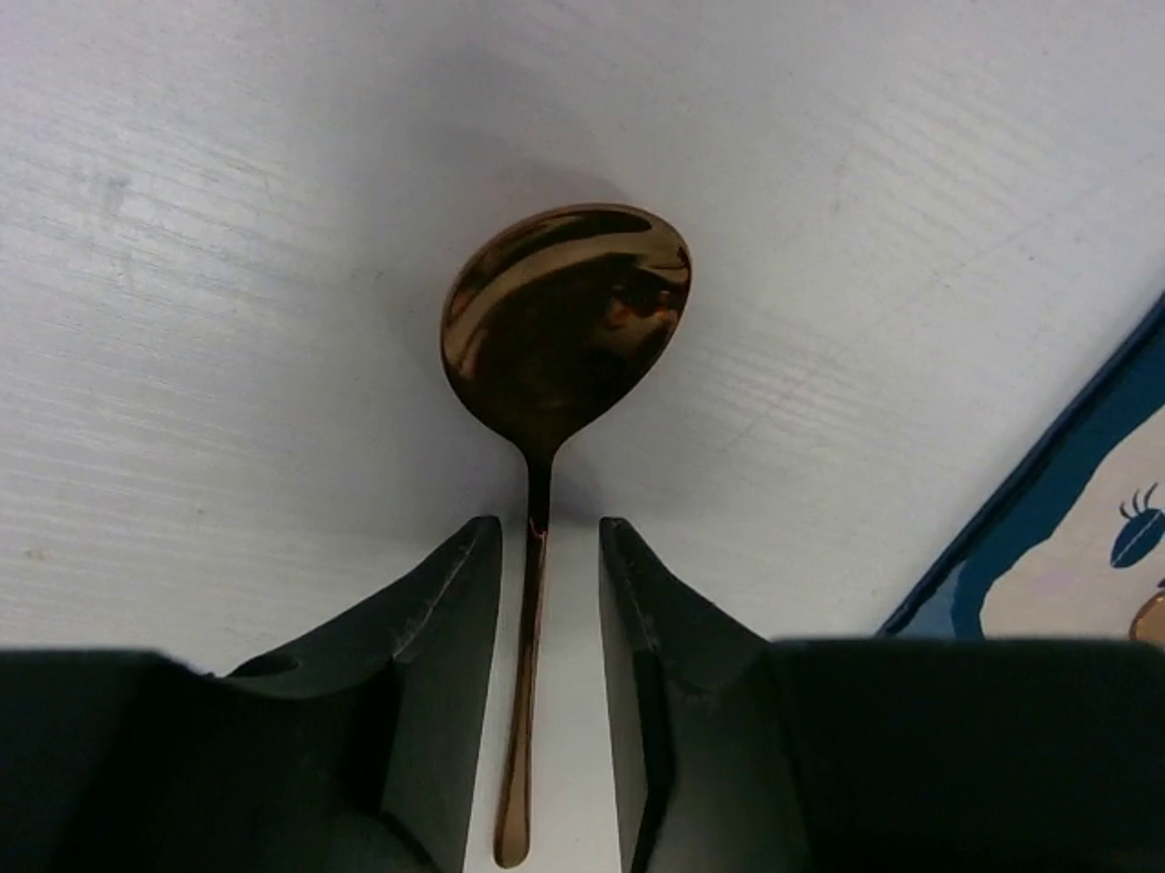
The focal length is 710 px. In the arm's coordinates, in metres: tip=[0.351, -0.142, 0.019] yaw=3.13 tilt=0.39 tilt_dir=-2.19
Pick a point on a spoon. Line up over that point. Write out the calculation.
Spoon: at (565, 308)
Where the gripper would land: (549, 528)
Offset right in the image ≈ 0.001 m
Offset up in the image ≈ 0.052 m
Image right, in the arm's axes = (cos(yaw), sin(yaw)) = (cos(3.13), sin(3.13)) = (-1.000, 0.012)
Image up, in the arm's axes = (-sin(yaw), cos(yaw)) = (-0.012, -1.000)
Move = offset right × image right + offset up × image up = 0.001 × (-1.000, 0.012) + 0.052 × (-0.012, -1.000) = (-0.002, -0.052) m
Target = tip + move = (0.351, -0.142) + (-0.002, -0.052) = (0.349, -0.194) m
Length of the move = √((-0.002)² + (-0.052)²) = 0.052 m
Lined up before moving (within 0.02 m)? 0.052 ≥ 0.02, so no
